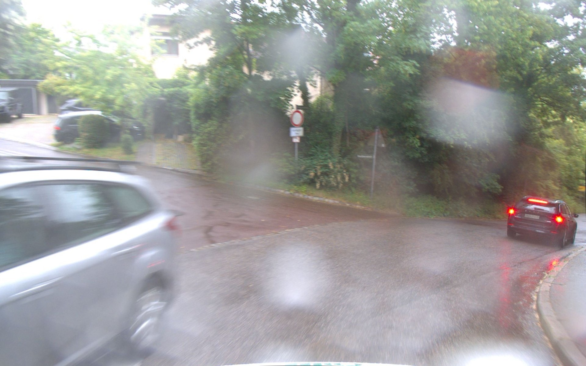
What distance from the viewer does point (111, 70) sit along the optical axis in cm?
2117

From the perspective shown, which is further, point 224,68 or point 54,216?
point 224,68

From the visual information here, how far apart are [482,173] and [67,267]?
26750 mm

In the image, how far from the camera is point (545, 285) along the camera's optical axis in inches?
301

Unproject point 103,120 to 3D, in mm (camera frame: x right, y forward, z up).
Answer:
(-9051, 22892, 2617)

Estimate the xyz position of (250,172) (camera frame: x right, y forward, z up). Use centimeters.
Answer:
(-187, 1932, 28)

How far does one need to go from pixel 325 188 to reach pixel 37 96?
30.3 meters

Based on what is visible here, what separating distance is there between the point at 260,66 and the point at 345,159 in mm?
4722

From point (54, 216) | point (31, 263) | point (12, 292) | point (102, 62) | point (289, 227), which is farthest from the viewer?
point (102, 62)

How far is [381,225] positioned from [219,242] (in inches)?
258

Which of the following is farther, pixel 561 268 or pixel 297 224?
pixel 297 224

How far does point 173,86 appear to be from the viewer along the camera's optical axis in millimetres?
26081

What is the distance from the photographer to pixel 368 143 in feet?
64.1

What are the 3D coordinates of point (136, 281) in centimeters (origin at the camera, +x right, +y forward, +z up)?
(-120, 366, -72)

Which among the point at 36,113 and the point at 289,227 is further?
the point at 36,113

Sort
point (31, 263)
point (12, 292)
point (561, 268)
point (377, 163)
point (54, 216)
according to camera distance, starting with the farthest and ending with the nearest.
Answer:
point (377, 163), point (561, 268), point (54, 216), point (31, 263), point (12, 292)

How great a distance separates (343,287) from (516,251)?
7812mm

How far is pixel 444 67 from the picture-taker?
22536 millimetres

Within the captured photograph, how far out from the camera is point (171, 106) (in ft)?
81.7

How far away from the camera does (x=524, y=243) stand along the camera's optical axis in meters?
15.3

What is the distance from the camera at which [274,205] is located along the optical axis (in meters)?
15.0

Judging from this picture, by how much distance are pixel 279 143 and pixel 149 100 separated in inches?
347

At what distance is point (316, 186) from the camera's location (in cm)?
1840
